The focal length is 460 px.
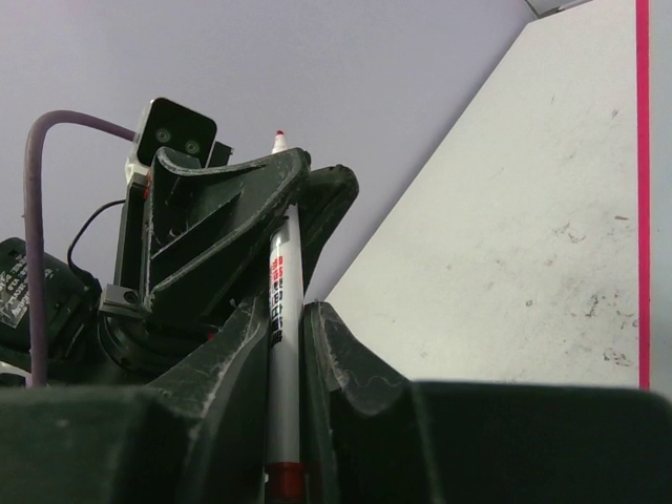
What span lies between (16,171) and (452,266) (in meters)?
0.605

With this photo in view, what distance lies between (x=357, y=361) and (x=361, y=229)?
70.9cm

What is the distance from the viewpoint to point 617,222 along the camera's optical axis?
0.432 meters

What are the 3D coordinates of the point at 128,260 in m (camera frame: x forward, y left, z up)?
(0.198, 0.094, -0.004)

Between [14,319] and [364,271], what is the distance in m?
0.561

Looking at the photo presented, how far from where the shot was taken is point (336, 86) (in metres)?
0.730

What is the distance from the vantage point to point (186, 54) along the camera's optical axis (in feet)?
2.106

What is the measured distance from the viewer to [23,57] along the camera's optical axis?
0.573 metres

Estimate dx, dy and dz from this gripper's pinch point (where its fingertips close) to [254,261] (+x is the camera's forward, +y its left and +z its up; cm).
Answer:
(1.1, 1.3, 1.4)

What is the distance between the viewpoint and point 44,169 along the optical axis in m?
0.606

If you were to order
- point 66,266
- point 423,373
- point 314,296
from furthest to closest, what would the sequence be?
1. point 314,296
2. point 423,373
3. point 66,266

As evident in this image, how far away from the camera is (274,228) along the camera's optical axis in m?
0.147

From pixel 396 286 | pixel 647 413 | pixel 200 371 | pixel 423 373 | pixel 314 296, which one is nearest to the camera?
pixel 647 413

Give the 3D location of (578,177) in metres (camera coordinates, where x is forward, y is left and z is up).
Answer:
(0.504, -0.256, 0.079)

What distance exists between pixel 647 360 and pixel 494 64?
0.664 metres

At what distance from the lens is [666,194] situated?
255 millimetres

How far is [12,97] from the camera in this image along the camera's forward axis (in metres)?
0.578

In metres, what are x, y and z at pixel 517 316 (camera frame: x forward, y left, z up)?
(0.454, -0.173, -0.062)

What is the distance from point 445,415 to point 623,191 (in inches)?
19.54

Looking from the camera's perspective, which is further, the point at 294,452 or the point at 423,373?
the point at 423,373

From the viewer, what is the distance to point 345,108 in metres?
0.742

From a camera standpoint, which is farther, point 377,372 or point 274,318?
point 274,318

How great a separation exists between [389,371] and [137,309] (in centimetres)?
12.3

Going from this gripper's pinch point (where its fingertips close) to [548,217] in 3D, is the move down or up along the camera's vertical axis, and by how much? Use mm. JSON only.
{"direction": "up", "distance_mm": 54}

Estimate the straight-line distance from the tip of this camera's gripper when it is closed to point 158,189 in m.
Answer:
0.098

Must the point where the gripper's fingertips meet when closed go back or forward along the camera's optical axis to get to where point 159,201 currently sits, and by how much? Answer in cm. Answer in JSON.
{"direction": "forward", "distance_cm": 5.1}
